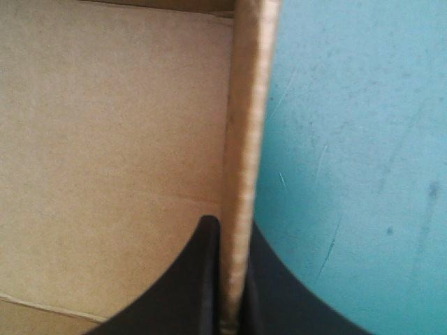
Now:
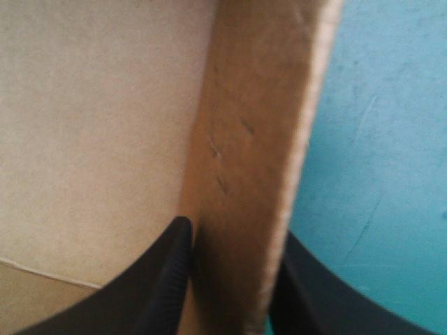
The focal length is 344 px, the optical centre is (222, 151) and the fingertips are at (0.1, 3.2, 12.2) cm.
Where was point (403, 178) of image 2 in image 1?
[354, 204]
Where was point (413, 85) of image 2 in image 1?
[352, 136]
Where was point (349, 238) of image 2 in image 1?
[321, 254]
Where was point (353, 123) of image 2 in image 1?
[314, 164]
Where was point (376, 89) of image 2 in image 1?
[326, 140]
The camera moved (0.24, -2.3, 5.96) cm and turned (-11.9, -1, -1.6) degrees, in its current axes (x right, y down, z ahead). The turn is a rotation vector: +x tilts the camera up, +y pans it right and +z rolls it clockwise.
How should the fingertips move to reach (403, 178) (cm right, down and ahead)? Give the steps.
Match in image 1: (354, 204)
Lens distortion: small
Without the rotation = (354, 204) rotated by (11.9, 1, 1.6) degrees = (359, 136)
Shift in x = 359 - 403 = -44 px
Pixels from centre = 359 - 222 = 137 px
Depth = (focal length * move right - pixels from centre * move ahead) / shift = (344 * 0.24 - 137 * 5.96) / (-44) = (82.56 - 816.52) / (-44) = -733.96 / (-44) = 16.7 cm
Right of the camera = (x - centre x) * depth / focal length = (403 - 222) * 16.7 / 344 = 8.8 cm
Down from the camera = (y - centre y) * depth / focal length = (178 - 151) * 16.7 / 344 = 1.3 cm
From the fingertips = (right, down, depth) - fingertips = (8.8, 1.3, 16.7) - (0.1, 3.2, 12.2) = (8.7, -1.9, 4.5) cm
Would closing now pinch that exact spot? no
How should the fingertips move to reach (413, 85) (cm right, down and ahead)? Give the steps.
Match in image 1: (352, 136)
Lens distortion: small
Without the rotation = (352, 136) rotated by (11.9, 1, 1.6) degrees = (364, 66)
Shift in x = 364 - 413 = -49 px
Pixels from centre = 364 - 222 = 142 px
Depth = (focal length * move right - pixels from centre * move ahead) / shift = (344 * 0.24 - 142 * 5.96) / (-49) = (82.56 - 846.32) / (-49) = -763.76 / (-49) = 15.6 cm
Right of the camera = (x - centre x) * depth / focal length = (413 - 222) * 15.6 / 344 = 8.7 cm
Down from the camera = (y - centre y) * depth / focal length = (85 - 151) * 15.6 / 344 = -3.0 cm
From the fingertips = (right, down, depth) - fingertips = (8.7, -3.0, 15.6) - (0.1, 3.2, 12.2) = (8.6, -6.2, 3.4) cm
Would closing now pinch that exact spot? no
